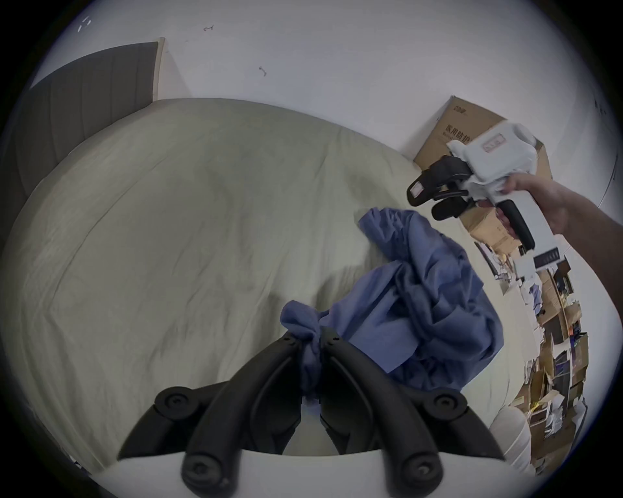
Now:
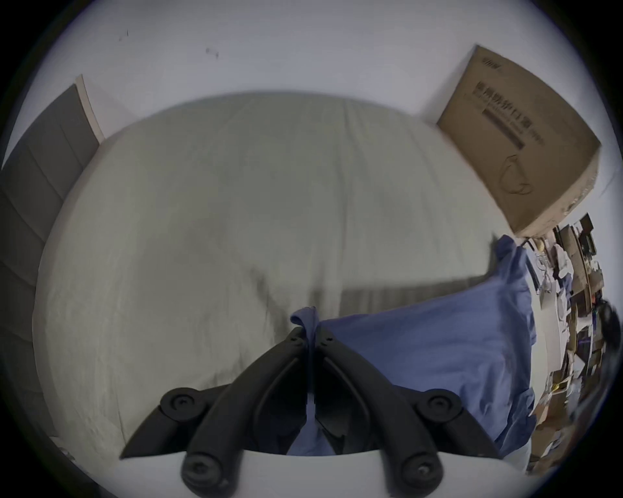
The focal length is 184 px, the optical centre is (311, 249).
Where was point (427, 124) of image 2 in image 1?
[405, 158]
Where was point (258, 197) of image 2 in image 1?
[280, 143]
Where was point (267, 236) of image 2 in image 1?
[283, 154]
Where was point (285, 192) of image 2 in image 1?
[296, 146]
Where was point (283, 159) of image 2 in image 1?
[297, 137]
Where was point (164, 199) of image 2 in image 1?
[221, 130]
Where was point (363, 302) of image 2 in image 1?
[330, 188]
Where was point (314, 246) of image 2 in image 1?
[307, 164]
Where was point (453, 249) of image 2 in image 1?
[397, 201]
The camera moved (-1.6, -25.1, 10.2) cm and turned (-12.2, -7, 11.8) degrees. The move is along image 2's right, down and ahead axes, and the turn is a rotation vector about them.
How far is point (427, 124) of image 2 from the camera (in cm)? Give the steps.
Same point in image 1: (405, 158)
Lens distortion: too large to triangulate
Depth ≈ 58.6 cm
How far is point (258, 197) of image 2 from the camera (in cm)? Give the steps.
Same point in image 1: (280, 143)
Lens distortion: too large to triangulate
Depth ≈ 24.8 cm
